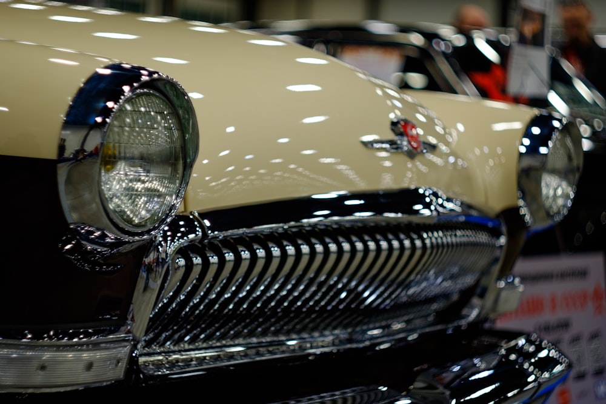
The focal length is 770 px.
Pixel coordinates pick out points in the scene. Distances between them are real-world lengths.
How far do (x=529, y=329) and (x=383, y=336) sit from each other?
5.37 feet

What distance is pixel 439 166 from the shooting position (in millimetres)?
1686

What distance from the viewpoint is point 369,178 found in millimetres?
1482

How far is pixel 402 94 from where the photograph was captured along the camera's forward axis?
5.89 ft

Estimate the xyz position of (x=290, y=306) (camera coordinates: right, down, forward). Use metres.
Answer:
(-0.02, 0.19, 1.42)

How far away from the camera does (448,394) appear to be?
1.45m

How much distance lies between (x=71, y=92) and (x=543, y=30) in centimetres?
275

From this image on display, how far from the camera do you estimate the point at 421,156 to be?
164 cm

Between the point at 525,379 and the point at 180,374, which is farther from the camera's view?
the point at 525,379

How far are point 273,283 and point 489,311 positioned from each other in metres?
0.84

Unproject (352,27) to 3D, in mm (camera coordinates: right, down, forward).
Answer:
(210, -742, 3283)

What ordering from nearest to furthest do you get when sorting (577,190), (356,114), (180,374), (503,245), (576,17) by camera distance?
1. (180,374)
2. (356,114)
3. (503,245)
4. (577,190)
5. (576,17)

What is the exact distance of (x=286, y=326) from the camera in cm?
144

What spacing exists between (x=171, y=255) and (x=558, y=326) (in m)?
2.41

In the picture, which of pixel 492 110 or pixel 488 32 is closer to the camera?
pixel 492 110

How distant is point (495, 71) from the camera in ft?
11.1

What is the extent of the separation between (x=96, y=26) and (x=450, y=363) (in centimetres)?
98

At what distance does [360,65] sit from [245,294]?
1.92m

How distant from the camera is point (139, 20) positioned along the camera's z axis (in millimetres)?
1669

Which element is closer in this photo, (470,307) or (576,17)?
(470,307)

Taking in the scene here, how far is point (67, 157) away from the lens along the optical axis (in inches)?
36.6

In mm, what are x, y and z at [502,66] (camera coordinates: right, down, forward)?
(879, -597, 3410)

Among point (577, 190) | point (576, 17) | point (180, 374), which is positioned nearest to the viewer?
point (180, 374)
